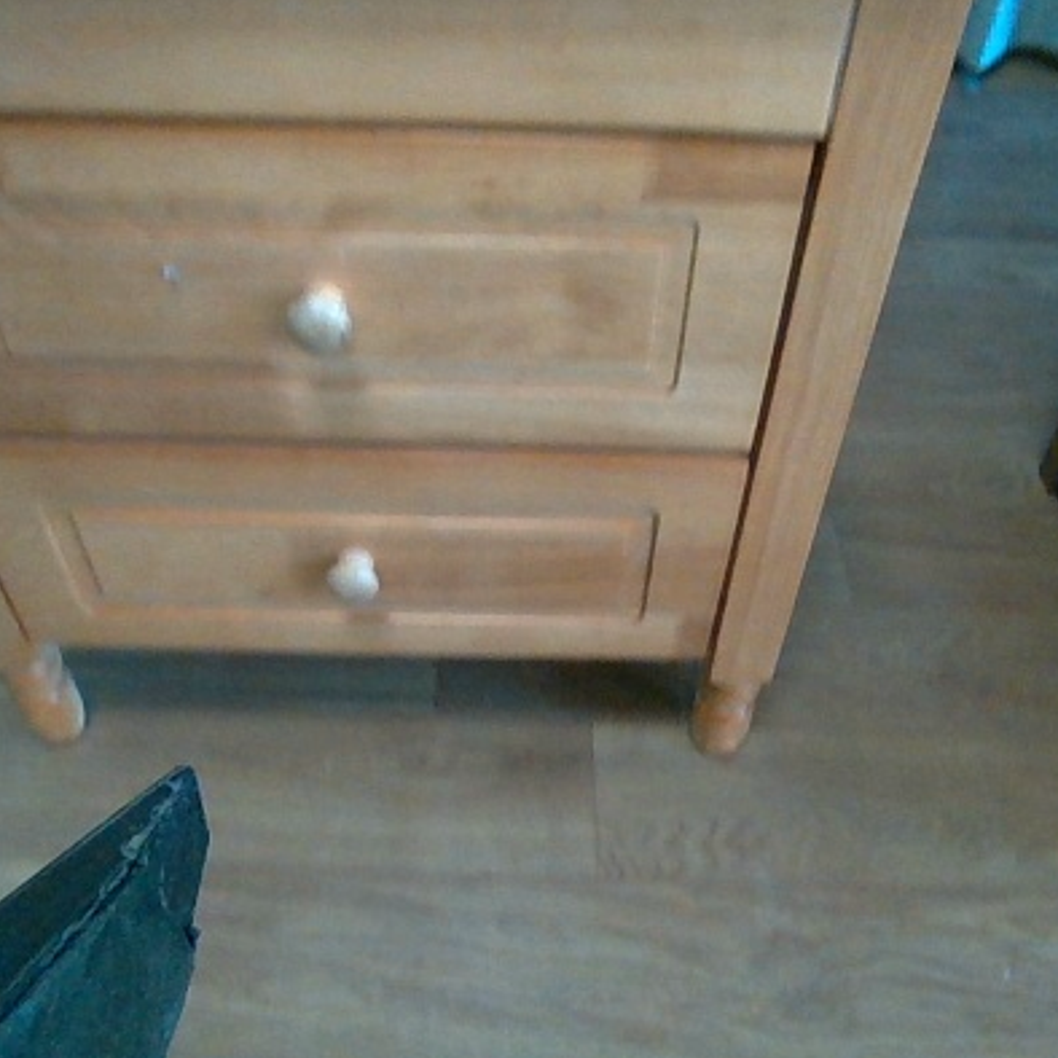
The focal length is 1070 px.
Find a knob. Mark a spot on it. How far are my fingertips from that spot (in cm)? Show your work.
Where the fingertips would meet: at (621, 793), depth ≈ 10.0 cm
Knob: at (323, 323), depth ≈ 42.0 cm
Ahead = object depth - fingertip depth = 42.0 - 10.0 = 32.0 cm
Right of the fingertips ≈ -9.2 cm
Down from the fingertips ≈ -11.3 cm
Straight-line distance = √(ahead² + right² + down²) = √(32.0² + (-9.2)² + (-11.3)²) = 35.2 cm
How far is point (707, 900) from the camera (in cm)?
60.9
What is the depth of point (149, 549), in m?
0.529
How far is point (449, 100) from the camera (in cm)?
36.6
